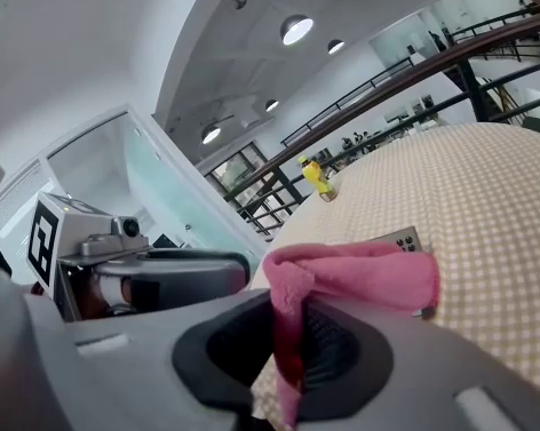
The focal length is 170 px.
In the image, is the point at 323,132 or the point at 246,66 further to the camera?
the point at 246,66

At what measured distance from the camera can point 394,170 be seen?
1.747 ft

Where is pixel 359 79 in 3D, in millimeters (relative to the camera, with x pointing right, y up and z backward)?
(3281, 5089, -4799)

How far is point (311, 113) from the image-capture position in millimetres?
6569

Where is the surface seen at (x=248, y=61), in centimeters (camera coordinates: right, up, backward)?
(-75.0, 461.1, -406.4)

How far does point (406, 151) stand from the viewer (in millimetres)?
546

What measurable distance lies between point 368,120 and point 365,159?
6.527 m

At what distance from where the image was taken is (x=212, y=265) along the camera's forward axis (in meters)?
0.111

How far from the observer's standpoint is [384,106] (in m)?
4.735

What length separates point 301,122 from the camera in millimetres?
7065

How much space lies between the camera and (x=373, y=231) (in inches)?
16.40

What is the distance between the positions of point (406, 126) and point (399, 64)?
681.6cm

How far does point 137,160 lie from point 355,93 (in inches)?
282.15

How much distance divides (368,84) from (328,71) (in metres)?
1.620

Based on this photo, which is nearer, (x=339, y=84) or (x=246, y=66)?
(x=246, y=66)

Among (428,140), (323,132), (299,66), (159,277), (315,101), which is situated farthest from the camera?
(315,101)

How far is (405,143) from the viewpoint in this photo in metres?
0.594

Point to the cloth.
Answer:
(350, 278)
